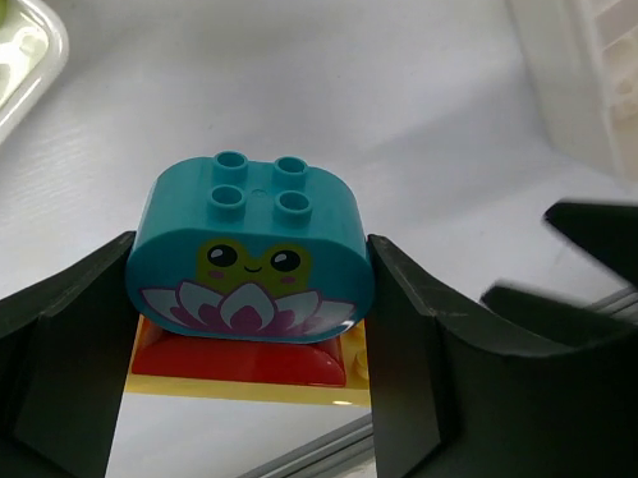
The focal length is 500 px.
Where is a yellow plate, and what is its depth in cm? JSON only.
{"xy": [252, 390], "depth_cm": 14.8}
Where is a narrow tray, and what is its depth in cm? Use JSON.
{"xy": [584, 70], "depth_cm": 29.1}
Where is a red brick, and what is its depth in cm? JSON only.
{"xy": [239, 354], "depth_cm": 14.3}
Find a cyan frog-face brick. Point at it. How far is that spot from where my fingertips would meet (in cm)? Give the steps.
Where the fingertips would meet: at (244, 246), depth ≈ 14.9 cm
Cyan frog-face brick: at (249, 249), depth ≈ 11.6 cm
Ahead = object depth - fingertip depth = 11.6 - 14.9 = -3.3 cm
Right of the fingertips ≈ 0.3 cm
Down from the fingertips ≈ -0.3 cm
Straight-line distance = √(ahead² + right² + down²) = √((-3.3)² + 0.3² + (-0.3)²) = 3.3 cm
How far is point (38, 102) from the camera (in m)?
0.263
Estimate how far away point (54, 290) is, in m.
0.098
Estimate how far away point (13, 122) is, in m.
0.177
